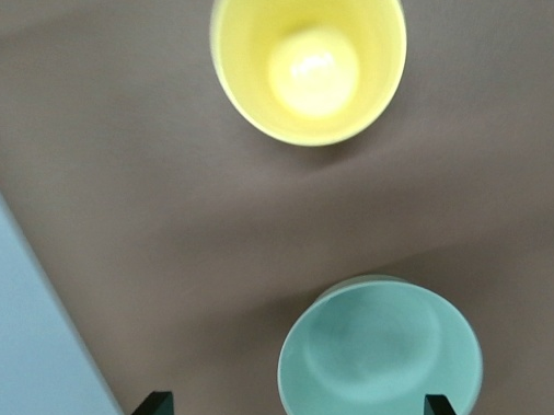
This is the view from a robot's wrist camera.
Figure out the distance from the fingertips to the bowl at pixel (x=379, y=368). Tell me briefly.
0.146 meters in a straight line.
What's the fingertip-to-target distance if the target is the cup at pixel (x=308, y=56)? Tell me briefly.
Around 0.183 meters, I'd say.
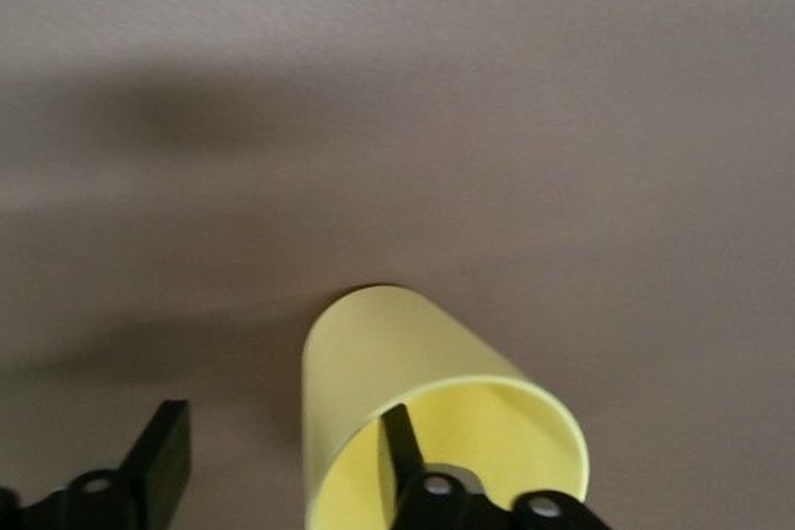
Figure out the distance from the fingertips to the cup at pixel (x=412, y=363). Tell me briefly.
0.042 meters in a straight line.
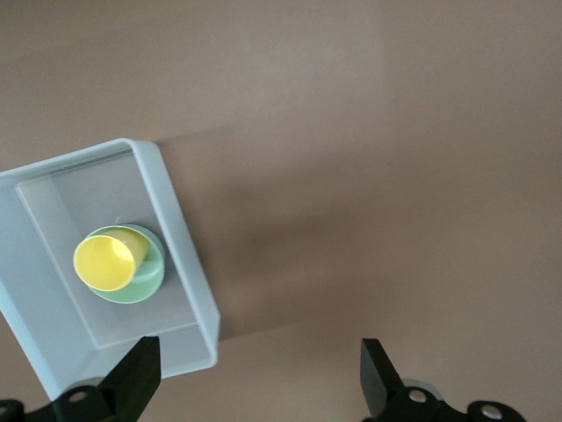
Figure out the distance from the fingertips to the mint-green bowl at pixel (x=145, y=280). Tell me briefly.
0.376 meters in a straight line.
